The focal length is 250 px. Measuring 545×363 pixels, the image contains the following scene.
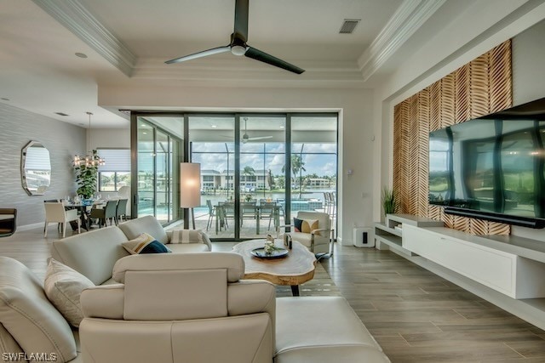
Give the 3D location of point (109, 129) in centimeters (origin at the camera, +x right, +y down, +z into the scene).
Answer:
(-587, -187, 894)

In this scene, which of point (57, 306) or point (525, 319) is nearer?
point (57, 306)

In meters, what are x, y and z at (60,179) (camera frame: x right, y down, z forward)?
(-6.83, -0.05, 8.02)

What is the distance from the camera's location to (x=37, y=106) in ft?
21.3

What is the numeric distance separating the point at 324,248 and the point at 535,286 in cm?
252

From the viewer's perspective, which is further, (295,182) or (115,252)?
(295,182)

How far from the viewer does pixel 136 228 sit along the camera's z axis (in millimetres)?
3043

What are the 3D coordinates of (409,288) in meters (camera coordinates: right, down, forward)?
(1.70, 1.33, 3.09)

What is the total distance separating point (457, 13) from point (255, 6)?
2.39 metres

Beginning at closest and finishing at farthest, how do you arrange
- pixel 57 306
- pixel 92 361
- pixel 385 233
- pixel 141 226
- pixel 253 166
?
pixel 92 361 → pixel 57 306 → pixel 141 226 → pixel 385 233 → pixel 253 166

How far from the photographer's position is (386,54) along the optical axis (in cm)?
384

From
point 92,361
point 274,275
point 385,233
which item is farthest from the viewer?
point 385,233

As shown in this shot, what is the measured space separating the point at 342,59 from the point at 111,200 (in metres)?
6.51

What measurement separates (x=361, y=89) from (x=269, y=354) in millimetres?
5138

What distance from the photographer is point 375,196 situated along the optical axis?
509 cm

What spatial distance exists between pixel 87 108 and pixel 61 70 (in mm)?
2617

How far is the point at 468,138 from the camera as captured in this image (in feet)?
9.18

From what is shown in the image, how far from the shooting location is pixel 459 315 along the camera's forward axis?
2469mm

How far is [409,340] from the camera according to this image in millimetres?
2094

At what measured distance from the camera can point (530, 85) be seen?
2.36 metres

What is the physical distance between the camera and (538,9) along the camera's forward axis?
2.25m

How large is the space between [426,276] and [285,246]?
2055 mm

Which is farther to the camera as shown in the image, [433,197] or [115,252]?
[433,197]
